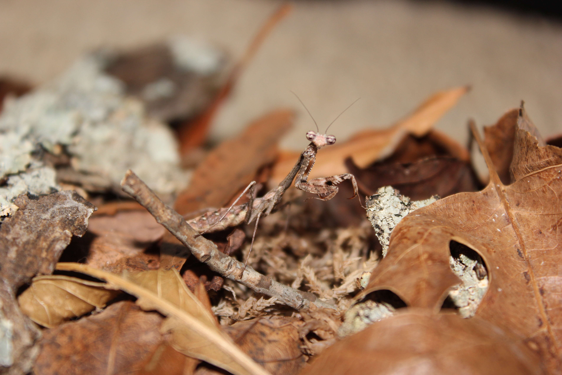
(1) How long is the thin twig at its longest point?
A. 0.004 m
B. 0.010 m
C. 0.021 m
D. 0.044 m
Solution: D
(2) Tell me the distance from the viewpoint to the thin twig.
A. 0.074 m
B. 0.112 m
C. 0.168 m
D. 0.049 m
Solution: A
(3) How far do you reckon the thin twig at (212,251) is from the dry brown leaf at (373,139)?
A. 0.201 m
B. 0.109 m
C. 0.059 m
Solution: C
